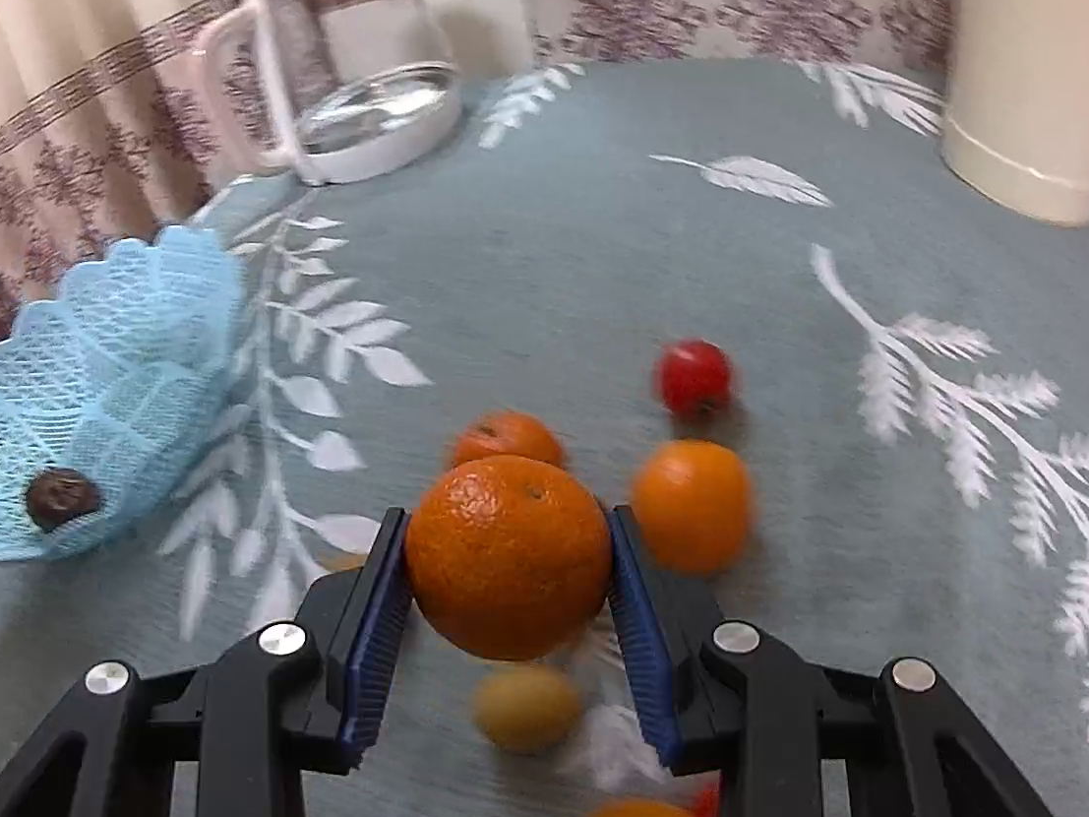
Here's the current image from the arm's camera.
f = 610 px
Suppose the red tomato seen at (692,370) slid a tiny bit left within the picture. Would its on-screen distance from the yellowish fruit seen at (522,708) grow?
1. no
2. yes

1.

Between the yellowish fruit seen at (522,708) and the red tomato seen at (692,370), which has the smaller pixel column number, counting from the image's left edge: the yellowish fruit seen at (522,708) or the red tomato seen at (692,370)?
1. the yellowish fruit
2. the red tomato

1.

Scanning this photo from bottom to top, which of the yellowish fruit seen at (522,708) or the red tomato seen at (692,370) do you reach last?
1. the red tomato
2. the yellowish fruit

1.

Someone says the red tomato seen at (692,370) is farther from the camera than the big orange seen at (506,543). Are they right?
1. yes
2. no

1.

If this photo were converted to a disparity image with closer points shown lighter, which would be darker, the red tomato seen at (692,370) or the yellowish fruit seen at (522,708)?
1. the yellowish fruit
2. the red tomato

2.

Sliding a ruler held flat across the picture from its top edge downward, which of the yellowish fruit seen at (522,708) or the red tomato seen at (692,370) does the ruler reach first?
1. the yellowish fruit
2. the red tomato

2.

